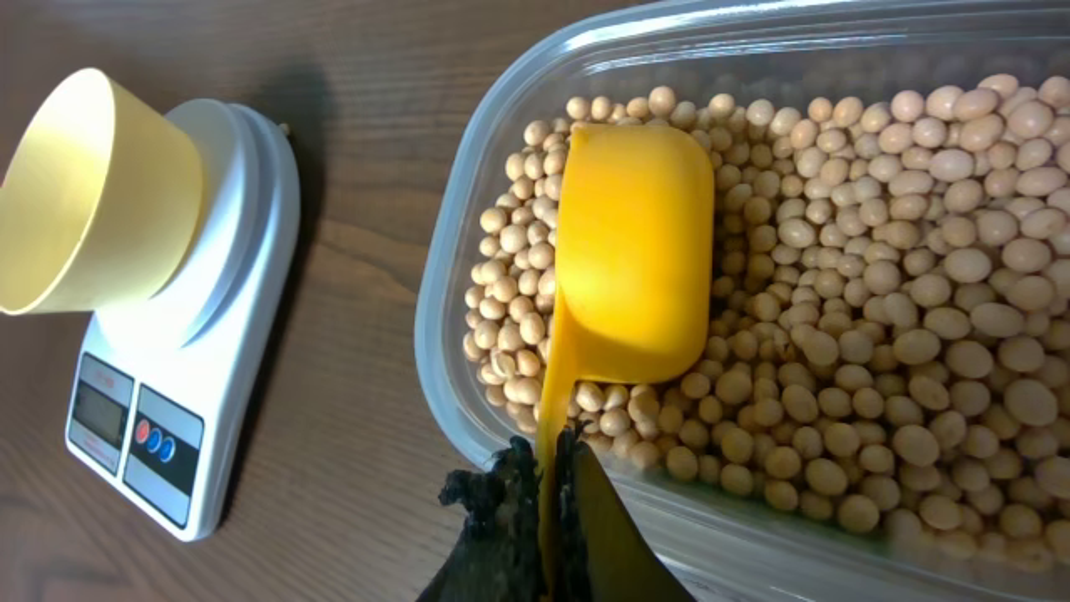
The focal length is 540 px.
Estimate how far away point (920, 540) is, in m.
0.099
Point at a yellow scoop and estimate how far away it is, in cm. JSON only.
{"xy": [632, 261], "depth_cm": 10.9}
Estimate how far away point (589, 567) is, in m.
0.060
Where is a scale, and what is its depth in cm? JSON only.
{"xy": [173, 348], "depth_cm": 27.2}
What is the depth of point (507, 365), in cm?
13.9
